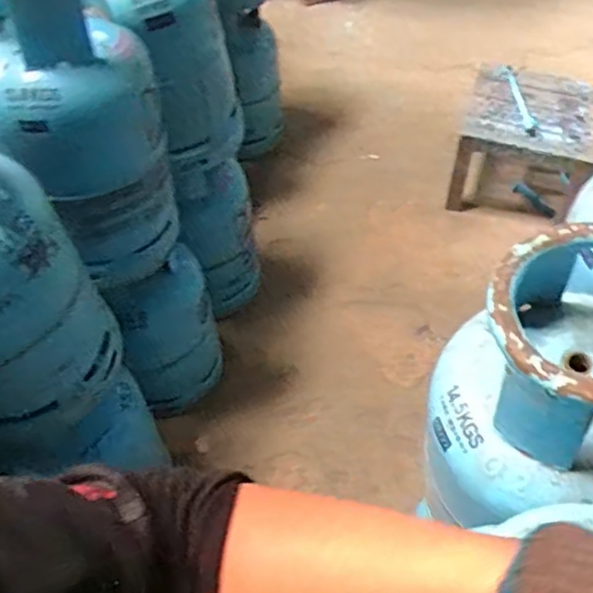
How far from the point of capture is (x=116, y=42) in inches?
42.60

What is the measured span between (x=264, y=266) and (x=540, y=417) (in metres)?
1.419

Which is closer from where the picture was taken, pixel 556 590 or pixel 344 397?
pixel 556 590

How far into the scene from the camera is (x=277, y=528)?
34.4cm

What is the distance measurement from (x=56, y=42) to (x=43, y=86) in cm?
14.3

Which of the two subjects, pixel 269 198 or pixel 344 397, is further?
pixel 269 198

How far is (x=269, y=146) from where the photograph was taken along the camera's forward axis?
2.236 meters

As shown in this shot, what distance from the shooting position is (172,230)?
1.314 metres

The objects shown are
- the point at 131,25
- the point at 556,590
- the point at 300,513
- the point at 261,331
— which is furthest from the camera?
the point at 261,331

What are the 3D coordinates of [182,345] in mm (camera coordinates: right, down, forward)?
(-261, 115, 1563)

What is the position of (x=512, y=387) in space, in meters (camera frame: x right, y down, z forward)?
(0.203, 0.085, 0.597)

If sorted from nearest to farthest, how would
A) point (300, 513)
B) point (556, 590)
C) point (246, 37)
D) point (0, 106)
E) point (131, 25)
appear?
point (556, 590) → point (300, 513) → point (0, 106) → point (131, 25) → point (246, 37)

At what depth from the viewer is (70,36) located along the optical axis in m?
1.065

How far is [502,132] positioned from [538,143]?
11.6 cm

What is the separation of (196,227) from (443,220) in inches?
34.06

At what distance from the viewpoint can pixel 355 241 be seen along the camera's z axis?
2064mm

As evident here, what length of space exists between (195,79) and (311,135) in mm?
1061

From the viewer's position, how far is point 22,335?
35.93 inches

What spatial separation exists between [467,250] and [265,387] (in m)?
0.750

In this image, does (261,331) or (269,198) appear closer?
(261,331)

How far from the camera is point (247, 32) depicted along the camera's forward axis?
2.067 meters

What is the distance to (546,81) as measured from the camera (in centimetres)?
215.7

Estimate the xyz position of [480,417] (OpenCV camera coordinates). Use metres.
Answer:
(0.196, 0.129, 0.682)
